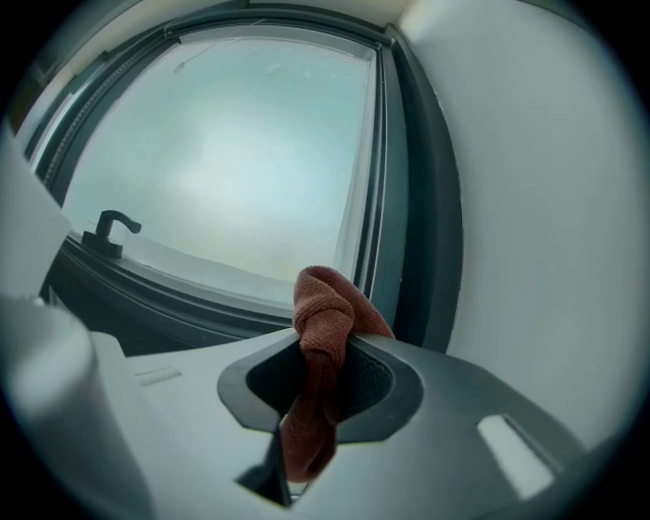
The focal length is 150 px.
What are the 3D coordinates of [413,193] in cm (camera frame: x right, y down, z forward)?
(9.4, -6.6, 14.3)

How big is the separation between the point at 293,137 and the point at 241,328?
278 millimetres

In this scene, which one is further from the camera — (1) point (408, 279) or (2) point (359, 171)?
(2) point (359, 171)

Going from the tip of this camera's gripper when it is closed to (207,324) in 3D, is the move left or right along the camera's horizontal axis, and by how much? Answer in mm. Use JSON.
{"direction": "left", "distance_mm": 100}

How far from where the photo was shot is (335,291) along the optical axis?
10.2 centimetres

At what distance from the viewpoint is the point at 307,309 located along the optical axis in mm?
88

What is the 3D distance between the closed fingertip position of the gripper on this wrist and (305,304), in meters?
0.029

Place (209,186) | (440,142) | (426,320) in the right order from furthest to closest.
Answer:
(209,186) > (440,142) > (426,320)

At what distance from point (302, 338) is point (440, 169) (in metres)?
0.212

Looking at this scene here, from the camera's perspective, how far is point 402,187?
14.3 centimetres

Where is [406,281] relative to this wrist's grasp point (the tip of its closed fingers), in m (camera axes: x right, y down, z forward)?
(0.083, -0.029, 0.025)

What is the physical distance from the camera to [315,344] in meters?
0.075

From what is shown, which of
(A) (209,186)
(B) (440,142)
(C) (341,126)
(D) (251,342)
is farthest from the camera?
(C) (341,126)

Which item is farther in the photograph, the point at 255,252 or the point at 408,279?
the point at 255,252

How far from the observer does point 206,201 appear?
17.7 cm

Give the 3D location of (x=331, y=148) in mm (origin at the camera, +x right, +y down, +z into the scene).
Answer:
(11, -181, 228)

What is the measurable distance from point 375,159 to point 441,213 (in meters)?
0.104

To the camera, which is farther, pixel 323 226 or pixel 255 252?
pixel 323 226

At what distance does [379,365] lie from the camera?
0.057 metres

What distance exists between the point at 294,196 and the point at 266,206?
41 mm

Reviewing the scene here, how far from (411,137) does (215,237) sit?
28.7cm

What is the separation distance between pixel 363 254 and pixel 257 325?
12.7cm

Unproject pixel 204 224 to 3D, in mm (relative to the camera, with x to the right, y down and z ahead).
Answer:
(-164, -42, 175)

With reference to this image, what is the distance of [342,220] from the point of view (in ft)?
0.726

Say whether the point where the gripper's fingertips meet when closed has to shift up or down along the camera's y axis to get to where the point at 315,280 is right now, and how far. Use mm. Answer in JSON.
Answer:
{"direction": "up", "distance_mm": 37}

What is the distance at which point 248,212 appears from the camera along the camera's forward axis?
0.628 feet

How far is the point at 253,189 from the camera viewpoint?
195 millimetres
